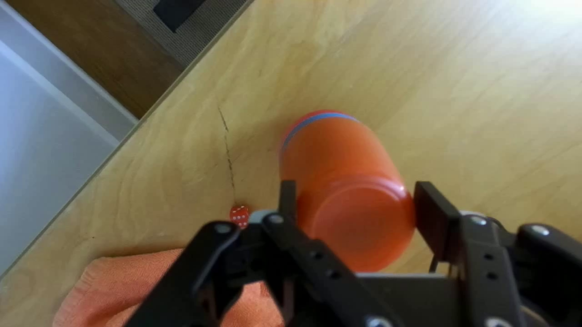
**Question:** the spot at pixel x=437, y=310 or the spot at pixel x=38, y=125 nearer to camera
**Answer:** spot at pixel x=437, y=310

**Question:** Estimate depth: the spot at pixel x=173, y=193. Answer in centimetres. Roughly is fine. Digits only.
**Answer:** 30

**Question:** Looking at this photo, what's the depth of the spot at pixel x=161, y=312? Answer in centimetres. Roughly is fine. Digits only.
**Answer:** 8

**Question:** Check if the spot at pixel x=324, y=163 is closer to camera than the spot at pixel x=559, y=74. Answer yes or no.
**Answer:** yes

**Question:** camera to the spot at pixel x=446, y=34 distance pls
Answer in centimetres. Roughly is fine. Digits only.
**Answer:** 27

